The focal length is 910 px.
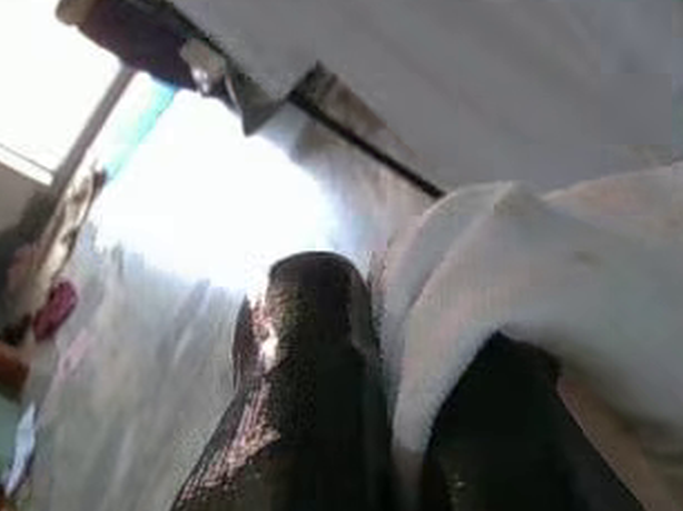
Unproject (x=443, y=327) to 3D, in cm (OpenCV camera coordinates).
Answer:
(0.8, 0.6, 7.1)

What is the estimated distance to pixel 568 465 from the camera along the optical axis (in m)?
0.062

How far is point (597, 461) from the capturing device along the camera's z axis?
6.5 centimetres

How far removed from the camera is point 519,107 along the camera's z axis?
0.758m

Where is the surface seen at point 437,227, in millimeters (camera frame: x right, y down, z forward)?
(8, -2, 79)

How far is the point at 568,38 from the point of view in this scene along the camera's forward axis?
696 mm

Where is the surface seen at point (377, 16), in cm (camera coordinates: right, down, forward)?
(3.0, -20.1, 75.6)

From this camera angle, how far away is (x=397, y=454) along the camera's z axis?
0.066 meters

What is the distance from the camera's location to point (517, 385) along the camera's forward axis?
67 millimetres

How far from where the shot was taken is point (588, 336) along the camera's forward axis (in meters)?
0.076

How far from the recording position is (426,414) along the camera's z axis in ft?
0.218

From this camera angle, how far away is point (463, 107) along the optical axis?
2.581ft
